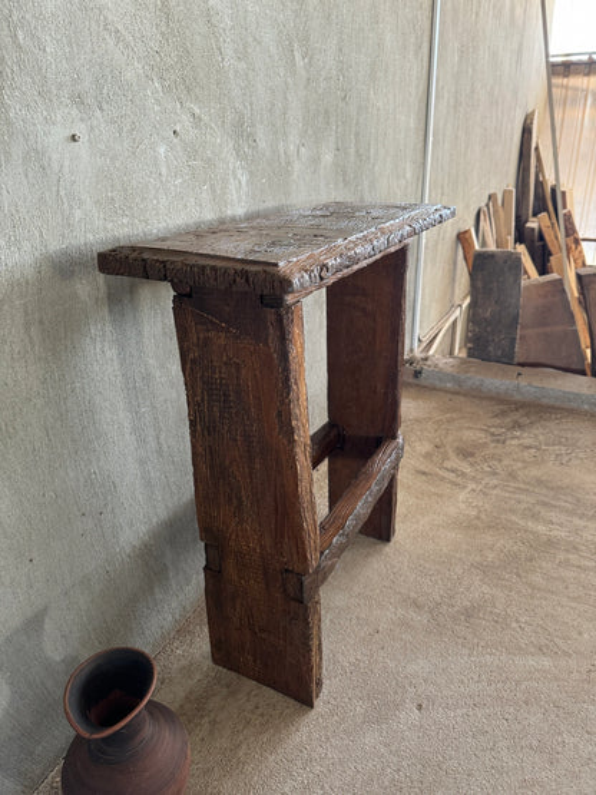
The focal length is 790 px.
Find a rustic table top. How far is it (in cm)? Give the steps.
Pixel: (277, 247)
Endpoints: (105, 272), (454, 212)
Span in pixels = sqrt((454 - 105)^2 + (272 - 212)^2) = 354 px
True span ≈ 54.4 cm
Distance = focal length * true span / span in pixels = 790 * 54.4 / 354 = 121.4 cm
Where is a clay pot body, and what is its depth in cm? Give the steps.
Pixel: (122, 731)
Endpoints: (99, 652), (141, 794)
Span in pixels = sqrt((141 - 99)^2 + (794 - 652)^2) = 148 px
True span ≈ 22.7 cm
Distance = focal length * true span / span in pixels = 790 * 22.7 / 148 = 121.2 cm
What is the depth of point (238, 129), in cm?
157.2
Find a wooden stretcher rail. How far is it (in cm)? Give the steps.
Pixel: (347, 519)
Endpoints: (295, 599), (400, 434)
Span in pixels = sqrt((400 - 295)^2 + (599 - 434)^2) = 196 px
True span ≈ 38.4 cm
Distance = focal length * true span / span in pixels = 790 * 38.4 / 196 = 154.8 cm
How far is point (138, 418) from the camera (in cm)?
144.9
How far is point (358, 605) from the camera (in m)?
1.714
